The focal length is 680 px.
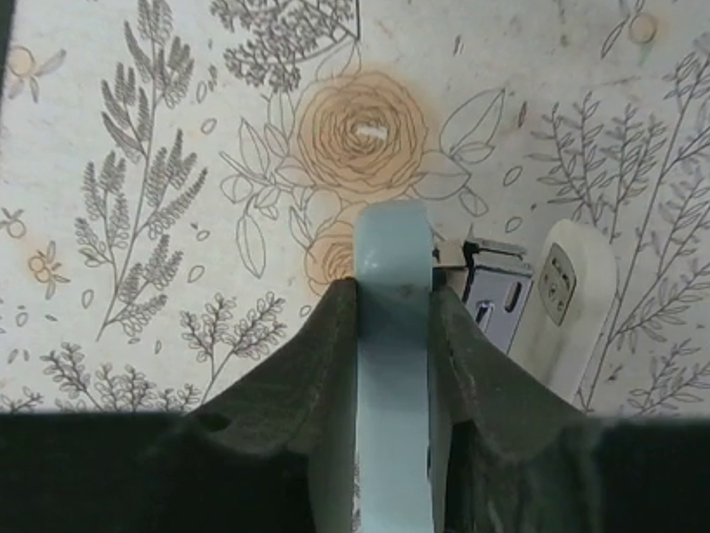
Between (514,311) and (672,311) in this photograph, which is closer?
(514,311)

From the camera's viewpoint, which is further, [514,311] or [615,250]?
[615,250]

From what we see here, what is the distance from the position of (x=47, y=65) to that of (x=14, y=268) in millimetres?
67

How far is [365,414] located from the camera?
0.514 ft

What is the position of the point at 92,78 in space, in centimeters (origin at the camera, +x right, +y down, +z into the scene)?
(-7.8, -5.6, 20.4)

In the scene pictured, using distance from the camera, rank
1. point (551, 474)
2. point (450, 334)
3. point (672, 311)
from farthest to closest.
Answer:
point (672, 311) > point (450, 334) > point (551, 474)

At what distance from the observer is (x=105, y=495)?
0.034 meters

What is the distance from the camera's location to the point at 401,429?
15.9cm

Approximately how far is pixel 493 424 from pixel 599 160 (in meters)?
0.149

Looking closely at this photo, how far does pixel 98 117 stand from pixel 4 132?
3.0 centimetres

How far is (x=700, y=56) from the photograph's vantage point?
19.1 cm

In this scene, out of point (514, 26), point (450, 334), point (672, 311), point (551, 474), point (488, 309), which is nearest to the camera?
point (551, 474)

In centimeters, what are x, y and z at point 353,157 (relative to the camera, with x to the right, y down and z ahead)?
(0.0, -3.4, 20.7)

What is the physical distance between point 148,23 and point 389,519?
153mm

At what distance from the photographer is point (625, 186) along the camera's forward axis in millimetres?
205

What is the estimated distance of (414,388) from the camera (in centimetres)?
15.4

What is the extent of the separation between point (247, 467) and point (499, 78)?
0.174 meters

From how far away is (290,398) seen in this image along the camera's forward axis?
0.086m

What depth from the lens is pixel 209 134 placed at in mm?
208

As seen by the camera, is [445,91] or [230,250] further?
[230,250]

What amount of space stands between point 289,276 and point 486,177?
0.230 ft

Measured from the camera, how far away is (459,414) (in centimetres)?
8.2

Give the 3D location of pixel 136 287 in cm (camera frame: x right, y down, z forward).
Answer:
(-7.0, 0.6, 22.5)
